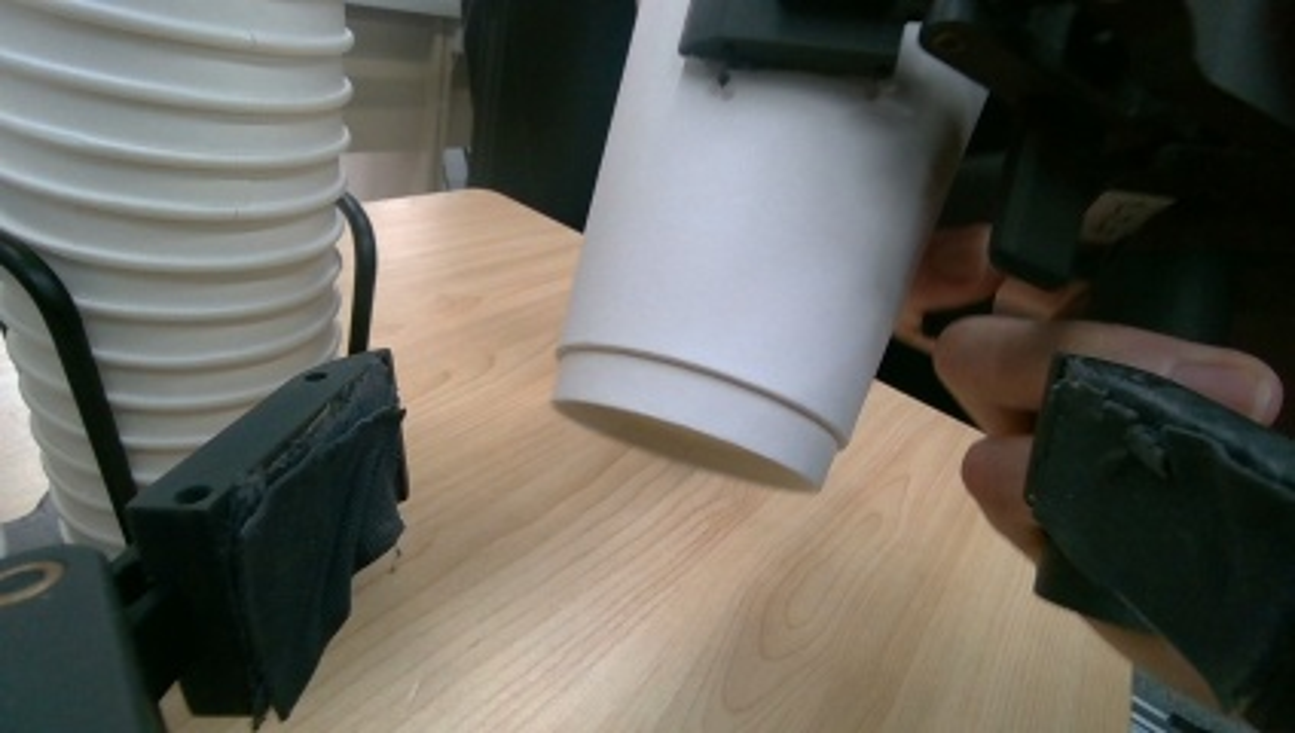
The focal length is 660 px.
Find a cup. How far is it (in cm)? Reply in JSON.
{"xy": [774, 175], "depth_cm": 11.4}
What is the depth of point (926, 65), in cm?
11.5
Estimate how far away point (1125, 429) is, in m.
0.074
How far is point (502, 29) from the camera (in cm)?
140.1
